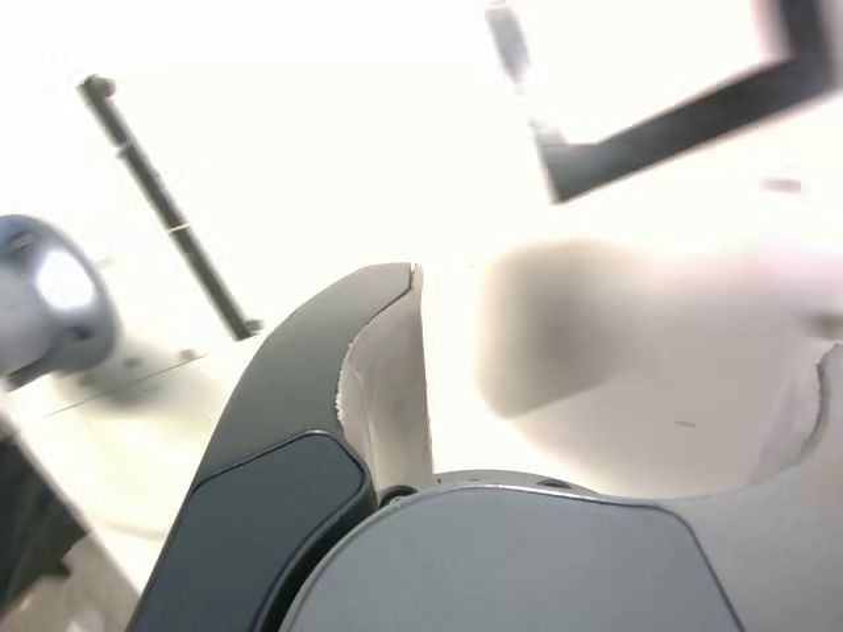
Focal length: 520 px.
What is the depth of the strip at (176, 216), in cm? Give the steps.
True size ≈ 15.0 cm
Endpoints: (90, 76), (250, 336)
Apparent size = sqrt((250 - 90)^2 + (336 - 76)^2) = 305 px
Distance from the camera = focal length * true size / apparent size = 520 * 15.0 / 305 = 25.6 cm
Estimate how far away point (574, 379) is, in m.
0.23
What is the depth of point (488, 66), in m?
0.19
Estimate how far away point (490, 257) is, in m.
0.22
